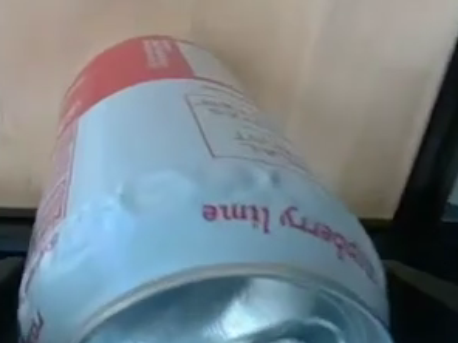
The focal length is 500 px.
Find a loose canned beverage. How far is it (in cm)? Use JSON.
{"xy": [198, 269], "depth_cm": 6.8}
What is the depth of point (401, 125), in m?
0.19
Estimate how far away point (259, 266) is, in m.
0.07
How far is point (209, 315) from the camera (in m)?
0.07
